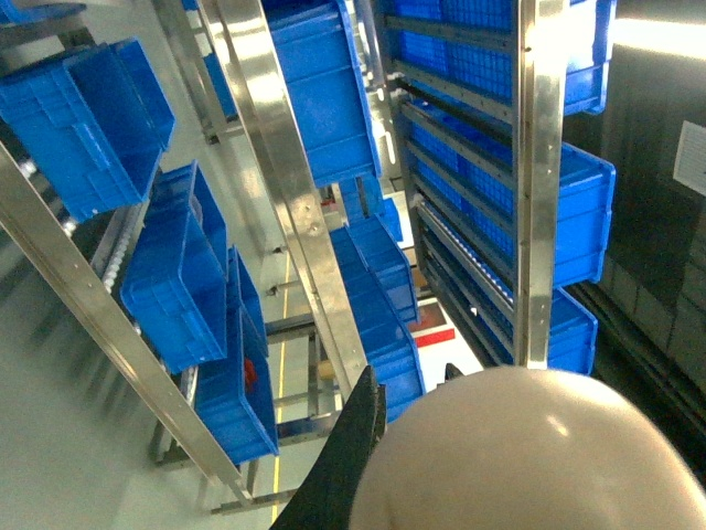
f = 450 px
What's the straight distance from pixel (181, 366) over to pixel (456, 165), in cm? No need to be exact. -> 116cm.
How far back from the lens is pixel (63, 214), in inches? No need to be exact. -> 43in.
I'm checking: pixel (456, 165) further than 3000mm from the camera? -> Nope.
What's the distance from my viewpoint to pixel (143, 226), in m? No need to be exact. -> 1.26m.
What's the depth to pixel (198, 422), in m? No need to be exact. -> 1.28m.
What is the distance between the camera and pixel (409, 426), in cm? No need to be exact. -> 8cm.
